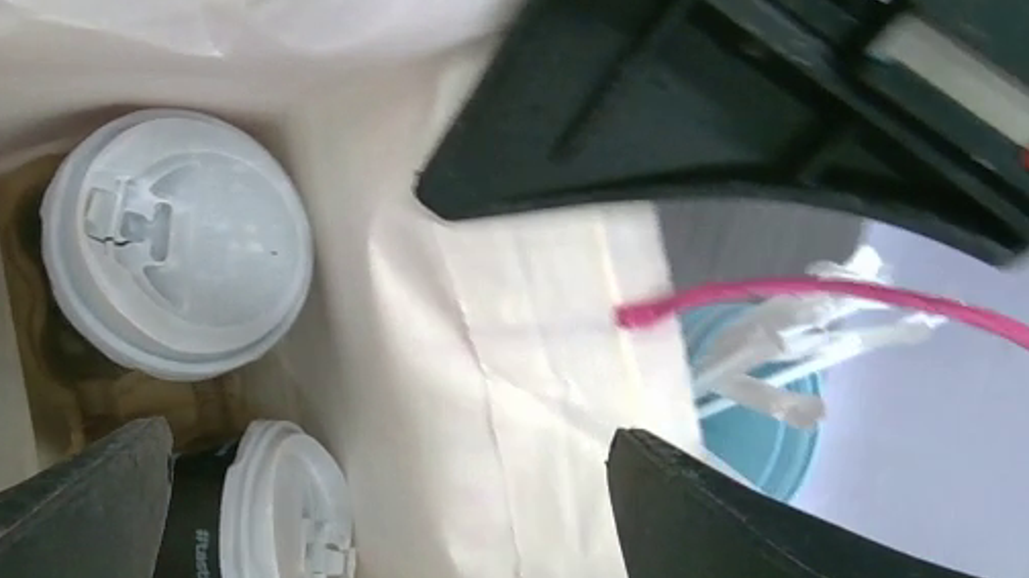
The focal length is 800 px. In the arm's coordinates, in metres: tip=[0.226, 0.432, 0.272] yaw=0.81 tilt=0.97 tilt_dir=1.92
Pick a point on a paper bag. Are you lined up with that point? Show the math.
Paper bag: at (437, 376)
Spot straight below the gripper: (113, 380)
Offset right in the picture ≈ 0.051 m
Offset up in the picture ≈ 0.009 m
Picture right, in the arm's axes = (cos(yaw), sin(yaw)) = (cos(0.81), sin(0.81)) = (0.689, 0.724)
Picture up, in the arm's axes = (-sin(yaw), cos(yaw)) = (-0.724, 0.689)
Move = offset right · picture right + offset up · picture up = 0.051 · (0.689, 0.724) + 0.009 · (-0.724, 0.689) = (0.029, 0.043) m
Goal = tip + move = (0.226, 0.432) + (0.029, 0.043) = (0.255, 0.475) m
Distance to move = √(0.029² + 0.043²) = 0.052 m
Lined up (within 0.02 m)? 0.052 ≥ 0.02, so no
